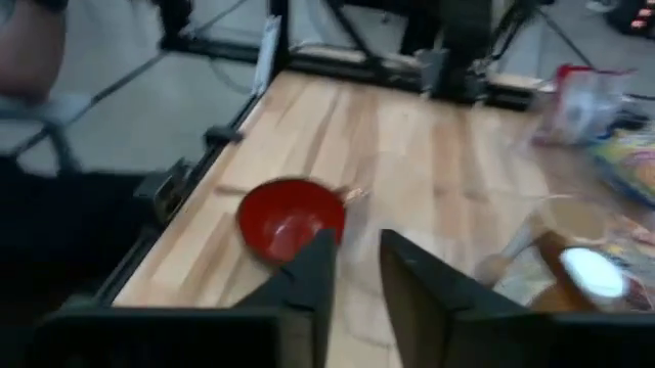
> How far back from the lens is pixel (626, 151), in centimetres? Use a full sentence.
The range from the camera to pixel (626, 151) is 46 cm.
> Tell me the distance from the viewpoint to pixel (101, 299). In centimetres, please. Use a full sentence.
Looking through the camera, pixel (101, 299) is about 33 cm away.
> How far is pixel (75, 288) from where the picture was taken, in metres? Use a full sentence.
The depth of pixel (75, 288) is 0.58 m.
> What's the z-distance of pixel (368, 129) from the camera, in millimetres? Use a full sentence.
Measured from the camera, pixel (368, 129) is 586 mm away.
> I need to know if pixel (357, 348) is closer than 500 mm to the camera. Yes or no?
Yes
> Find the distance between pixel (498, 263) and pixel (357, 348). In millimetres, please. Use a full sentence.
The 3D distance between pixel (498, 263) and pixel (357, 348) comes to 162 mm.
